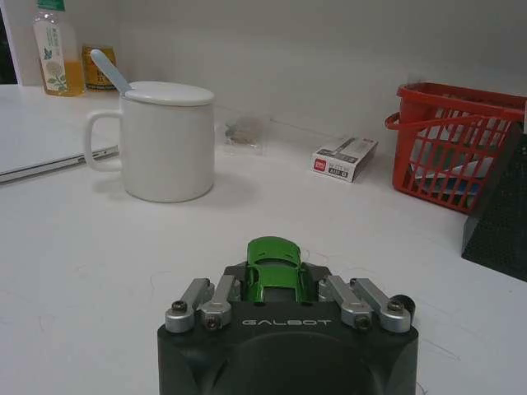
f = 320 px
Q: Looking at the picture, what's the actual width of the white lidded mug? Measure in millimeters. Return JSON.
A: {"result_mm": 111}
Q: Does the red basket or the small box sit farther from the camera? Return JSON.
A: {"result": "small box"}
